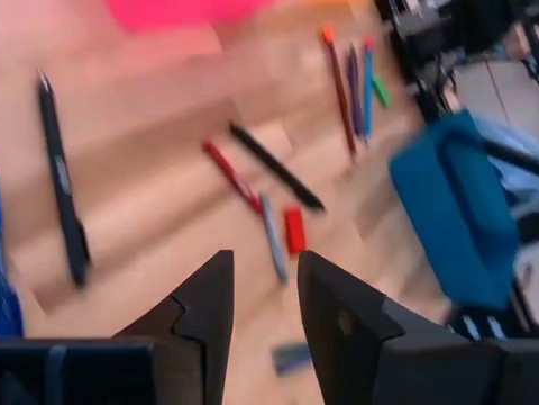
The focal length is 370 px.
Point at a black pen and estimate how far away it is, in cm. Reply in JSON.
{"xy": [74, 235], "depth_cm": 23.6}
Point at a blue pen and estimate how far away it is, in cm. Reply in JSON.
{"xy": [7, 318], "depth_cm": 20.5}
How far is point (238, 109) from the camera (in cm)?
35.2
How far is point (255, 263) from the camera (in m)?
0.329
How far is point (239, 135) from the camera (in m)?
0.343
